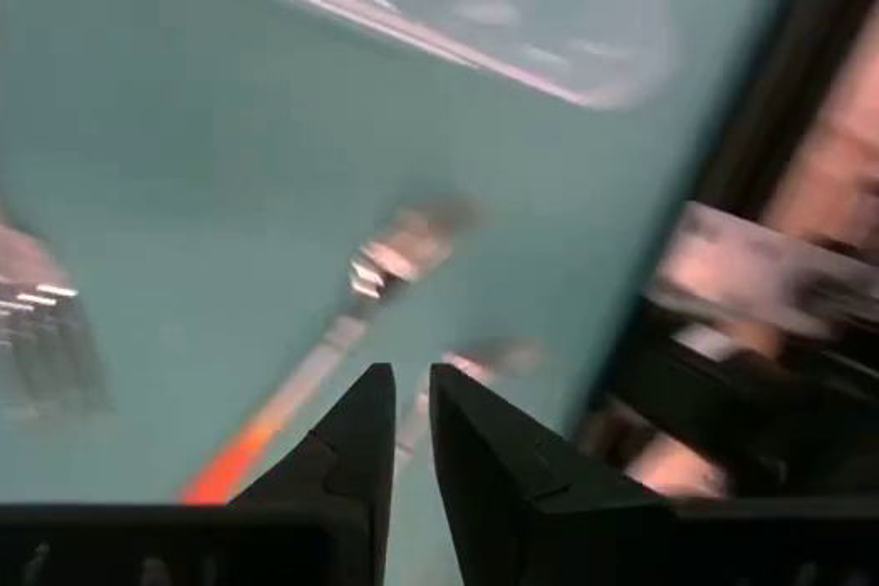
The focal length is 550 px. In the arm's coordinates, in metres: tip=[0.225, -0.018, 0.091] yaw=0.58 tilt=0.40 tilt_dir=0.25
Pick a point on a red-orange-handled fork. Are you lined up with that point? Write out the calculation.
Red-orange-handled fork: pixel (324, 370)
Where the gripper would land: (288, 218)
Error right in the picture ≈ 0.010 m
Error up in the picture ≈ -0.069 m
Picture right, in the arm's axes = (cos(yaw), sin(yaw)) = (cos(0.58), sin(0.58)) = (0.836, 0.548)
Picture up, in the arm's axes = (-sin(yaw), cos(yaw)) = (-0.548, 0.836)
Move = error right · picture right + error up · picture up = 0.010 · (0.836, 0.548) + (-0.069) · (-0.548, 0.836) = (0.046, -0.052) m
Goal = tip + move = (0.225, -0.018) + (0.046, -0.052) = (0.271, -0.070) m
Length of the move = √(0.046² + (-0.052)²) = 0.069 m
Lined up (within 0.02 m)? 0.069 ≥ 0.02, so no
